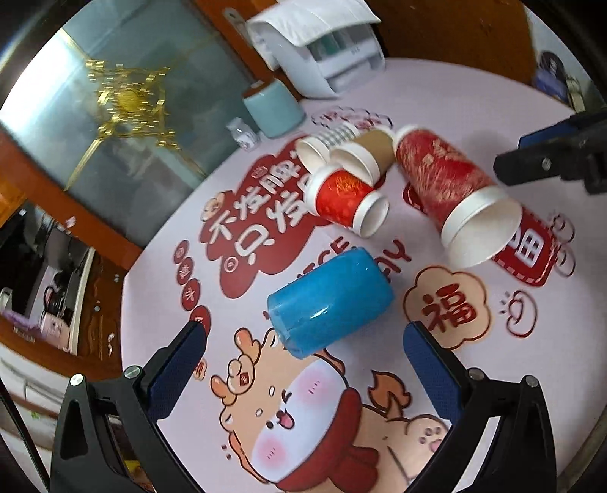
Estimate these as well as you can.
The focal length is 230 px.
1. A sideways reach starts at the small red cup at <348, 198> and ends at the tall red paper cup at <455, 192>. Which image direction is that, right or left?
right
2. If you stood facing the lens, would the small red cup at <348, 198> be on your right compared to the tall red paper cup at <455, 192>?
yes
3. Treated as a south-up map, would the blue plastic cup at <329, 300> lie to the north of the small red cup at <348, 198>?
yes
